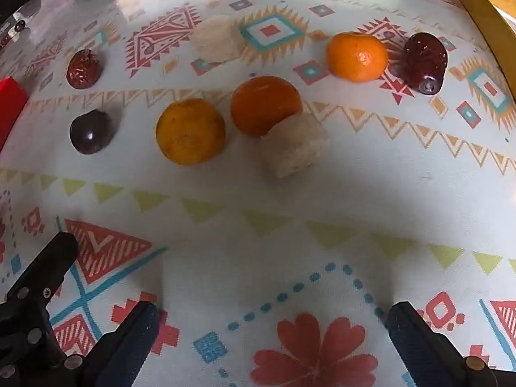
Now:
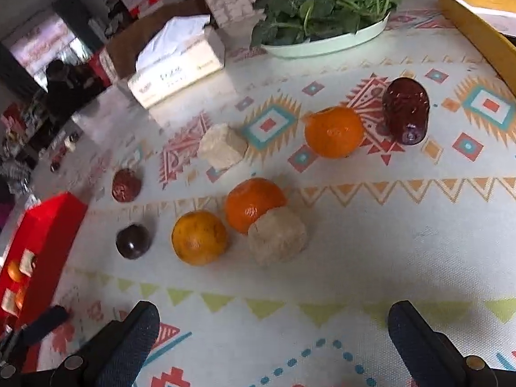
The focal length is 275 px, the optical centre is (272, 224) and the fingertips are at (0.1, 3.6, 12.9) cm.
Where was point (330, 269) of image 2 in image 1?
[341, 191]
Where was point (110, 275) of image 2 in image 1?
[54, 175]
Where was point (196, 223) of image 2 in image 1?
[197, 114]
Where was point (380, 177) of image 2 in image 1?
[391, 113]
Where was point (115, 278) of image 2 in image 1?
[60, 178]
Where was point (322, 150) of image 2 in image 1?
[339, 69]
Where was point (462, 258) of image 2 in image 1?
[458, 209]
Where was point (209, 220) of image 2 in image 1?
[210, 113]
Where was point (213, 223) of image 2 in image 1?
[214, 117]
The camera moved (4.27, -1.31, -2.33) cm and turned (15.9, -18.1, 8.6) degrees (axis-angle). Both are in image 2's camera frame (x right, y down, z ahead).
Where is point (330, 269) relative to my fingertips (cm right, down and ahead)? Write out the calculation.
Same point in image 1: (341, 191)
Lens distortion: small
Corrected for the turn = (341, 191) rotated by (-15.9, 18.1, -8.6) degrees = (444, 250)
Parallax in x = 444 - 330 = 114 px
Pixels from centre = 444 - 272 = 172 px
Depth = (focal length * move right - pixels from centre * move ahead) / parallax = (275 * 4.27 - 172 * (-2.33)) / 114 = (1174.25 - (-400.76)) / 114 = 1575.01 / 114 = 13.8 cm
Right of the camera = (x - centre x) * depth / focal length = (330 - 272) * 13.8 / 275 = 2.9 cm
Down from the camera = (y - centre y) * depth / focal length = (269 - 224) * 13.8 / 275 = 2.3 cm
From the fingertips = (right, down, depth) - fingertips = (2.9, 2.3, 13.8) - (0.1, 3.6, 12.9) = (2.8, -1.3, 0.9) cm
Is that point where the fingertips would close? maybe
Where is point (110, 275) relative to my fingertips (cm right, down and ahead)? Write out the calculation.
Same point in image 1: (54, 175)
Lens distortion: too large to triangulate
Depth: about 20.6 cm
Right of the camera: about -14.0 cm
Down from the camera: about 4.4 cm
From the fingertips = (right, down, depth) - fingertips = (-14.0, 4.4, 20.6) - (0.1, 3.6, 12.9) = (-14.1, 0.8, 7.7) cm
Is that point where the fingertips would close? no
